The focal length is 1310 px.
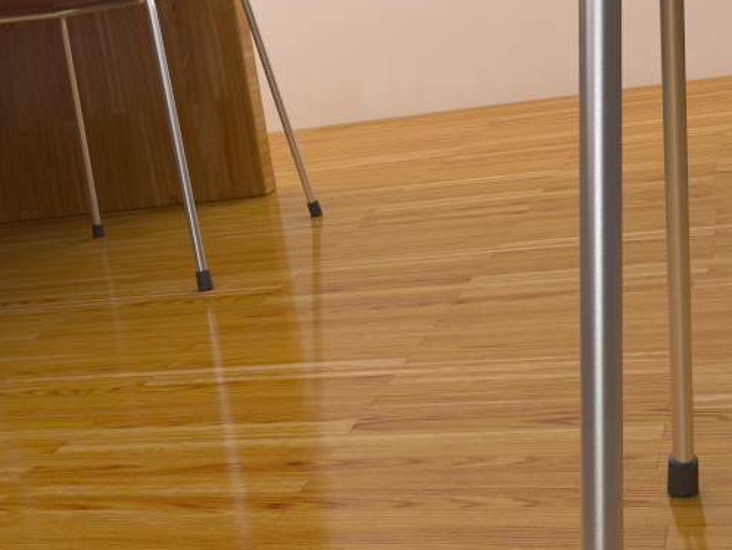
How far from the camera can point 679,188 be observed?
0.71 meters

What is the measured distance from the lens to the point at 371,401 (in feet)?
3.38

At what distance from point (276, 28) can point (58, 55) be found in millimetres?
956

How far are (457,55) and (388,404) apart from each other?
80.9 inches

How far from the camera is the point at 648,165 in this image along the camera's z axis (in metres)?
1.88

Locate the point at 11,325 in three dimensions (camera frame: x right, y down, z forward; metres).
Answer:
(-0.41, 0.06, 1.49)

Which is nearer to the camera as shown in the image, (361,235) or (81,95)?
(361,235)

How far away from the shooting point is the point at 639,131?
2.22m

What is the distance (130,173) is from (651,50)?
124 centimetres

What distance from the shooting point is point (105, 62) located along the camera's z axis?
2.18 m

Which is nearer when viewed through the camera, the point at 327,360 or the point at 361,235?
the point at 327,360

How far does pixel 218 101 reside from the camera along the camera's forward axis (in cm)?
214

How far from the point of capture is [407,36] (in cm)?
299

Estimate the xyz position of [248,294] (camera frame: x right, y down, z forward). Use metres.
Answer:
(-0.13, 0.02, 1.46)

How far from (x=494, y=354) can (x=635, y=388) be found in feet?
0.52

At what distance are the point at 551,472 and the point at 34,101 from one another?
5.29 ft

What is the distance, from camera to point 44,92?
2.23 m

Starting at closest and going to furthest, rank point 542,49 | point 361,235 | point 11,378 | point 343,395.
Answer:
point 343,395 < point 11,378 < point 361,235 < point 542,49

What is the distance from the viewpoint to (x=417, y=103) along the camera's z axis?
3.03 meters

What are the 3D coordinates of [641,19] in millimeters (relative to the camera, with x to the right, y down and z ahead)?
(592, -550, 2844)

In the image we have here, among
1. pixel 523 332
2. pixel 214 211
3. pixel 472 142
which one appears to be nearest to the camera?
pixel 523 332

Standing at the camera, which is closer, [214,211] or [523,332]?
[523,332]

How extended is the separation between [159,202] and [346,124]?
0.93 metres
